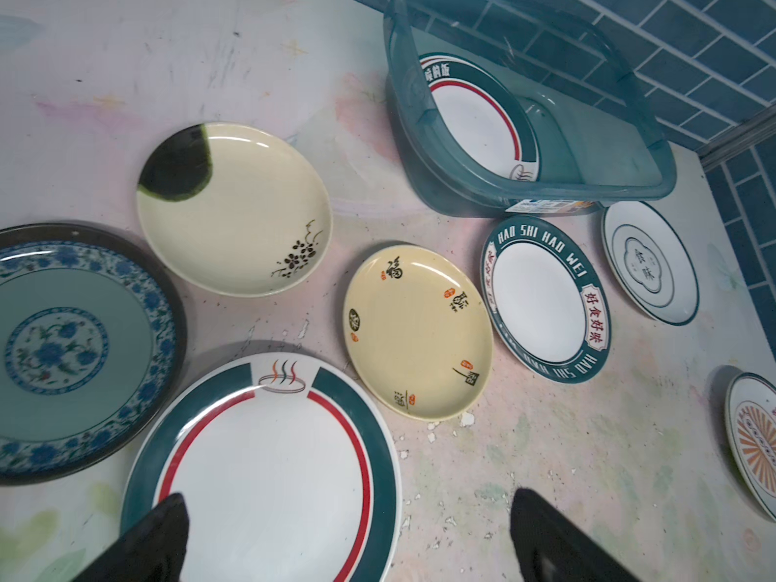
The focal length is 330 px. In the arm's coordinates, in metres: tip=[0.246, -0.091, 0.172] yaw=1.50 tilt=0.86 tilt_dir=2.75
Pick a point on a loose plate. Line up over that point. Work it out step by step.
Loose plate: pixel (272, 462)
Going straight down, the gripper lands at: (272, 458)
Offset right in the picture ≈ 0.000 m
Offset up in the picture ≈ -0.003 m
Picture right, in the arm's axes = (cos(yaw), sin(yaw)) = (cos(1.50), sin(1.50)) = (0.071, 0.997)
Picture up, in the arm's axes = (-sin(yaw), cos(yaw)) = (-0.997, 0.071)
Move = offset right · picture right + offset up · picture up = 0.000 · (0.071, 0.997) + (-0.003) · (-0.997, 0.071) = (0.003, 0.000) m
Goal = tip + move = (0.246, -0.091) + (0.003, 0.000) = (0.249, -0.091) m
Length of the move = √(0.003² + 0.000²) = 0.003 m
Lined up already (within 0.02 m)? 0.003 < 0.02, so yes
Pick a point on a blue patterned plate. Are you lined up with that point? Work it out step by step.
Blue patterned plate: pixel (36, 349)
Going straight down, the gripper lands at: (272, 458)
Offset right in the picture ≈ -0.153 m
Offset up in the picture ≈ 0.063 m
Picture right, in the arm's axes = (cos(yaw), sin(yaw)) = (cos(1.50), sin(1.50)) = (0.071, 0.997)
Picture up, in the arm's axes = (-sin(yaw), cos(yaw)) = (-0.997, 0.071)
Move = offset right · picture right + offset up · picture up = -0.153 · (0.071, 0.997) + 0.063 · (-0.997, 0.071) = (-0.074, -0.148) m
Goal = tip + move = (0.246, -0.091) + (-0.074, -0.148) = (0.172, -0.239) m
Length of the move = √((-0.074)² + (-0.148)²) = 0.165 m
Lined up (within 0.02 m)? 0.165 ≥ 0.02, so no
